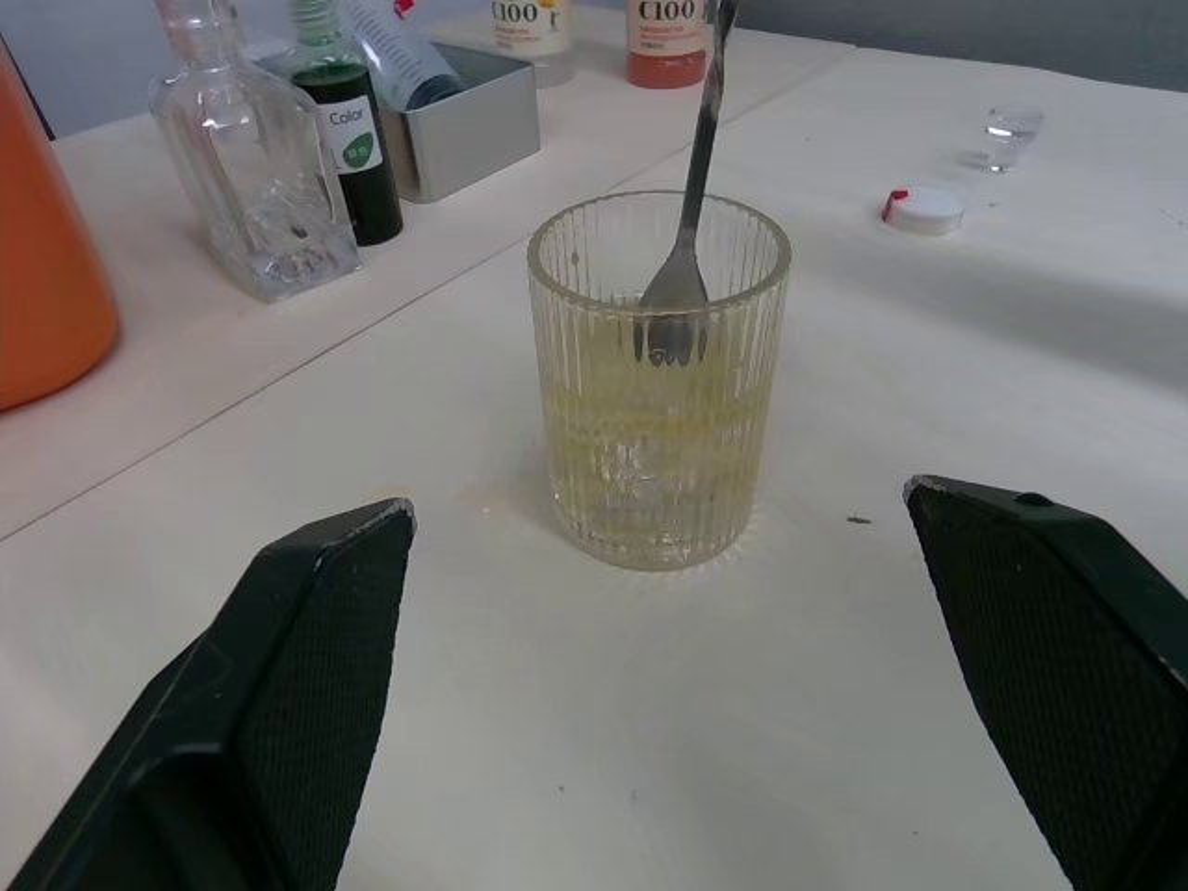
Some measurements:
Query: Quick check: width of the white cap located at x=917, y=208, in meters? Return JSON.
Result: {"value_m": 0.040}
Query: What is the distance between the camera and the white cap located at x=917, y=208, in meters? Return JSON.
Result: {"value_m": 0.379}
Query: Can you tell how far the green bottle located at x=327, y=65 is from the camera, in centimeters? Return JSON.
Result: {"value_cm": 34.4}
